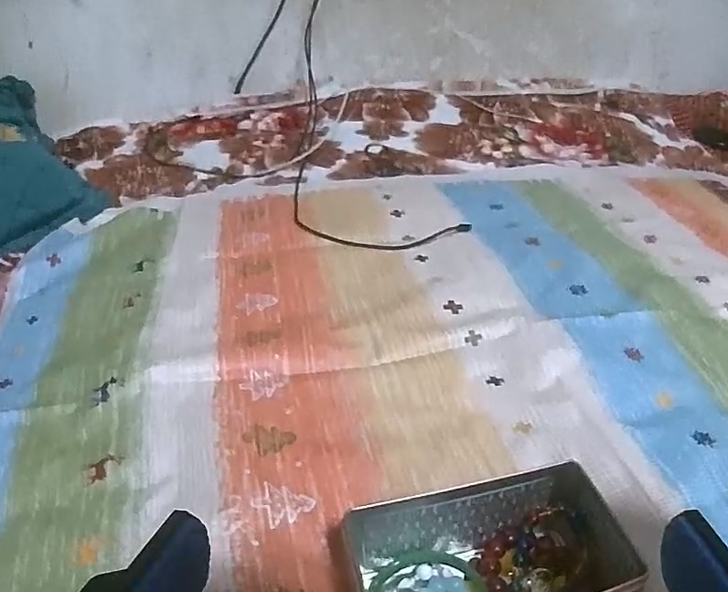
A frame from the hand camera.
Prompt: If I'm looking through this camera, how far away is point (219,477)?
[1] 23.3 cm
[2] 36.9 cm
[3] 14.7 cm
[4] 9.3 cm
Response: 2

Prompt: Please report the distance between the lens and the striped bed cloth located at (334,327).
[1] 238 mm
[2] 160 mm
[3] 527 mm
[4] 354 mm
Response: 3

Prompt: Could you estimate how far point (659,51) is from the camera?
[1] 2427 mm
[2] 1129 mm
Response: 2

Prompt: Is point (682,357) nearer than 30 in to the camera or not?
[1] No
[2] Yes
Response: 2

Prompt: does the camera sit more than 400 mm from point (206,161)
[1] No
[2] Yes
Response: 2

